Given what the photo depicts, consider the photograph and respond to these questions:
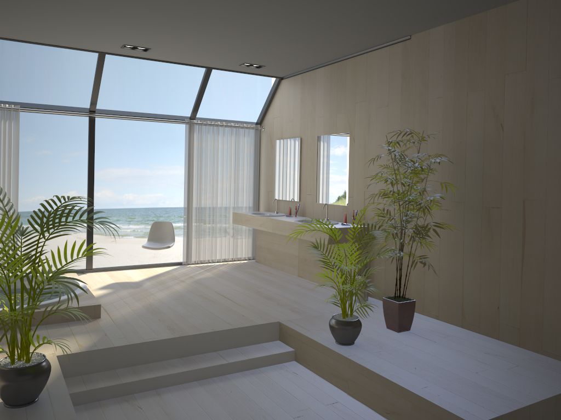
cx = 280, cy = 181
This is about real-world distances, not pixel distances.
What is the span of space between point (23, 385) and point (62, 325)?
1582 mm

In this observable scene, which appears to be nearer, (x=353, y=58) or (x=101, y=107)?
(x=353, y=58)

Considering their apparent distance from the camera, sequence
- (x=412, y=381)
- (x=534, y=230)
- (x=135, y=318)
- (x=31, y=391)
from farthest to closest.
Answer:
(x=135, y=318) → (x=534, y=230) → (x=412, y=381) → (x=31, y=391)

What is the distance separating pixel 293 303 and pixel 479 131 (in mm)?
2460

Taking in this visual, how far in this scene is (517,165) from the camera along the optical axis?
152 inches

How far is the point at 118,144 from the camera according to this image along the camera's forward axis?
643 inches

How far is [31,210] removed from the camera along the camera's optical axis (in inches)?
598

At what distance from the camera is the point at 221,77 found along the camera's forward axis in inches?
682

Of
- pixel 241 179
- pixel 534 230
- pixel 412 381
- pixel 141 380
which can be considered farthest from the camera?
pixel 241 179

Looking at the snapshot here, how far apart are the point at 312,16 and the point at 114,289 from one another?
11.9ft

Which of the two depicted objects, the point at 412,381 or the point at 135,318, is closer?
the point at 412,381

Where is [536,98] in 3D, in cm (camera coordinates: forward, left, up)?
(373, -197, 63)

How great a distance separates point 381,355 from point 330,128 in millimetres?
3123

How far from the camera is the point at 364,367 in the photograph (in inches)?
132

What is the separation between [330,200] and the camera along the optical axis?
236 inches

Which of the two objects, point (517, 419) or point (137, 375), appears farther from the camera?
point (137, 375)

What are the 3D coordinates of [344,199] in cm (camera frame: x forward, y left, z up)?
(576, -76, -23)

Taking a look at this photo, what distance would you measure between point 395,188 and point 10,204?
4479 millimetres

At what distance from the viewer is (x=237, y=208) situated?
732 cm

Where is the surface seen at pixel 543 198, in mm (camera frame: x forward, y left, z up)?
(3674, -1990, -131)

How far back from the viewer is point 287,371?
392 centimetres

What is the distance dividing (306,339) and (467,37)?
296 centimetres

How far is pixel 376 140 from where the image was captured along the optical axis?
5289 mm
